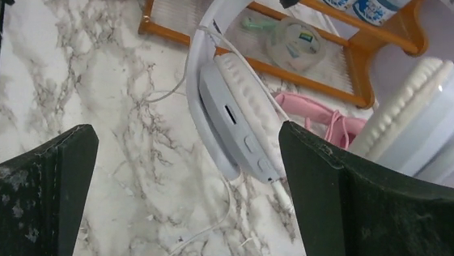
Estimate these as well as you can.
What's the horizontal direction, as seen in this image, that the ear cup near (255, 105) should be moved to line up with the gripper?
left
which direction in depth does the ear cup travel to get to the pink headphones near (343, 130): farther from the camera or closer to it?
farther
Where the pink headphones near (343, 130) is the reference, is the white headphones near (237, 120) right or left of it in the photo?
left
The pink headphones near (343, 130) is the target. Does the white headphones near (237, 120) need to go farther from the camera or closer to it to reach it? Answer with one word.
farther
